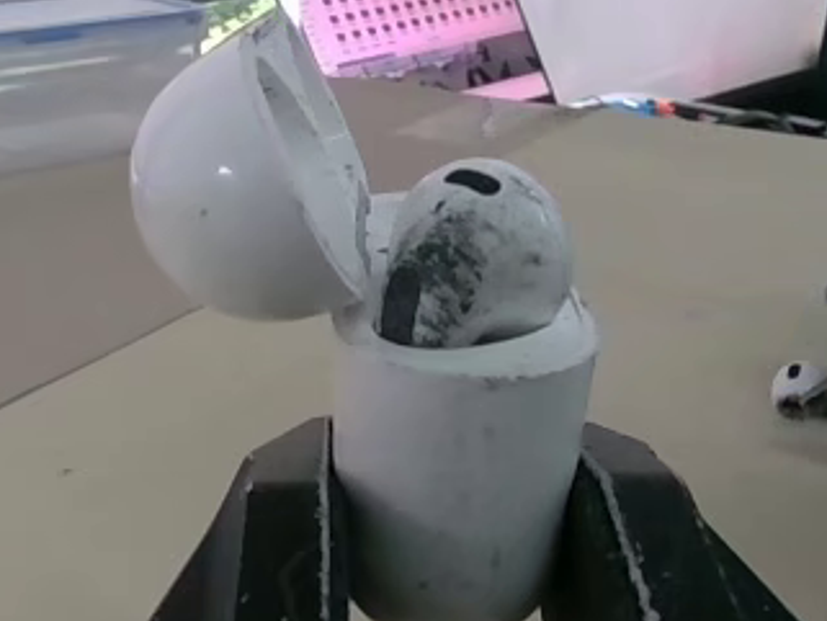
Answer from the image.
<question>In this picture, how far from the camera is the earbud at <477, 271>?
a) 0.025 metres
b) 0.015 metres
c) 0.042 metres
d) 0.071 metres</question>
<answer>d) 0.071 metres</answer>
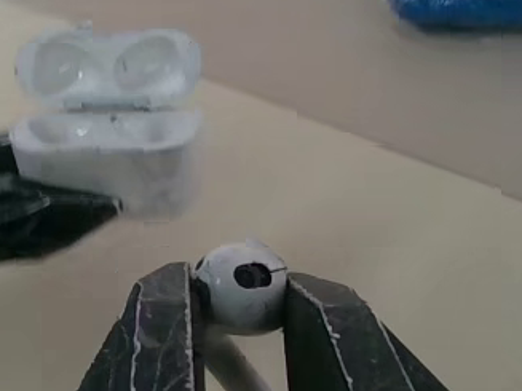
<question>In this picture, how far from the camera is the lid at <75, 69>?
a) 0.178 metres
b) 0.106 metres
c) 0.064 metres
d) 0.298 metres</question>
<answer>a) 0.178 metres</answer>
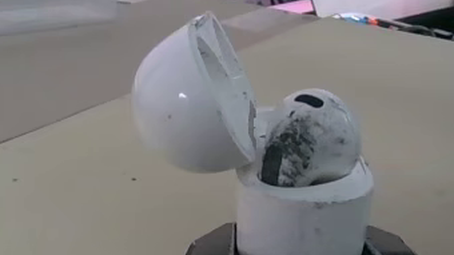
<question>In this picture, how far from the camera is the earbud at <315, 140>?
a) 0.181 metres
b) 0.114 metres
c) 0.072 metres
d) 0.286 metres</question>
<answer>c) 0.072 metres</answer>
